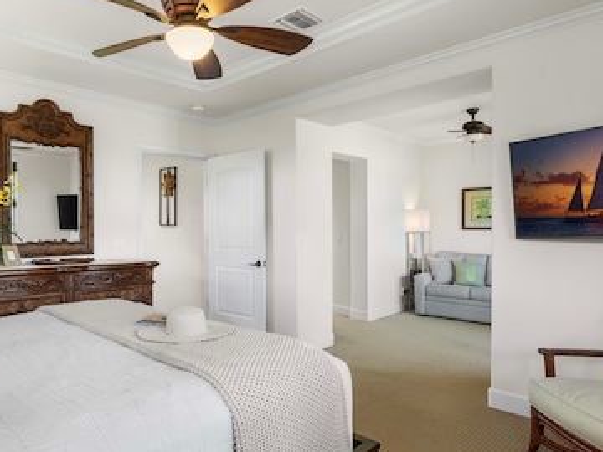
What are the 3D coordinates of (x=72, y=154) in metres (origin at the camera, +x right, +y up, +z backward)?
(-2.12, 0.65, -4.05)

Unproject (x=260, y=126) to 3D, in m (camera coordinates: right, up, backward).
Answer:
(-0.47, 1.06, -4.96)

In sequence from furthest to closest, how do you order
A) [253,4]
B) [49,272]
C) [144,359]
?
[49,272] → [253,4] → [144,359]

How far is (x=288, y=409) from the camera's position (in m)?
1.56

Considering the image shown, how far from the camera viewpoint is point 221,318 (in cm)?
520

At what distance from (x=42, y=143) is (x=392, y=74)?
3036mm

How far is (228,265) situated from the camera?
506 cm

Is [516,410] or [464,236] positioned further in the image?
[464,236]

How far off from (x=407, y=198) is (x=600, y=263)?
438 centimetres

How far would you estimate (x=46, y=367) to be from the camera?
158cm

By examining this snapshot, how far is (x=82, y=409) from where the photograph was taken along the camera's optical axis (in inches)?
48.0

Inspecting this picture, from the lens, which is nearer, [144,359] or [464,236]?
[144,359]

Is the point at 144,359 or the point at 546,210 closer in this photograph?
the point at 144,359

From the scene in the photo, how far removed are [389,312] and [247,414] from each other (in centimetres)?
569

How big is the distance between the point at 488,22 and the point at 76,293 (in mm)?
3576

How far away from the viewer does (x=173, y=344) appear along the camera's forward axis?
6.07ft

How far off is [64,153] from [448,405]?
378 cm

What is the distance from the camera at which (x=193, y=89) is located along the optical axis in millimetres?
4297

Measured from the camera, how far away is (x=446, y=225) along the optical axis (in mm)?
7611

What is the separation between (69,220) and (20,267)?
0.80 metres

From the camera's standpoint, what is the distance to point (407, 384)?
12.9 ft

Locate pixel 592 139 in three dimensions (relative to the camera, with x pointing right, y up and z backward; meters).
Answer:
(1.69, 0.51, -3.03)

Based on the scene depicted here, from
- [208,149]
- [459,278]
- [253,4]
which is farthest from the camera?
[459,278]
